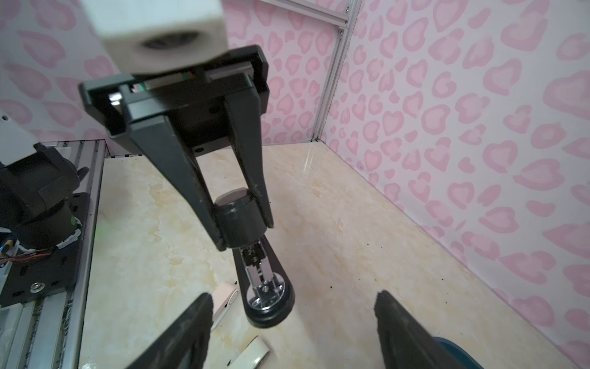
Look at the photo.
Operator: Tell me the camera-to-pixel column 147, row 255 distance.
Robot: 0.358 meters
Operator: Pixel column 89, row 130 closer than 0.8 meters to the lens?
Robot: yes
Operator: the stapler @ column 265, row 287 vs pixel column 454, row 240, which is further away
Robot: pixel column 454, row 240
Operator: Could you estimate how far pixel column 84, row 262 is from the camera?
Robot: 0.327 meters
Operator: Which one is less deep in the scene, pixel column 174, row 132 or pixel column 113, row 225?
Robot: pixel column 174, row 132
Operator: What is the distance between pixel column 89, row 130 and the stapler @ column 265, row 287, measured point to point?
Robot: 0.686 meters
